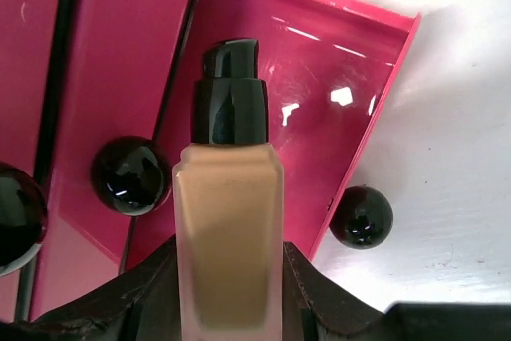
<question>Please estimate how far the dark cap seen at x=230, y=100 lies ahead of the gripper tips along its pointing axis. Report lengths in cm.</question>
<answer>roughly 1.2 centimetres</answer>
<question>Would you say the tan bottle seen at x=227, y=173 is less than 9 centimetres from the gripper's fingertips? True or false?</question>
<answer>true</answer>
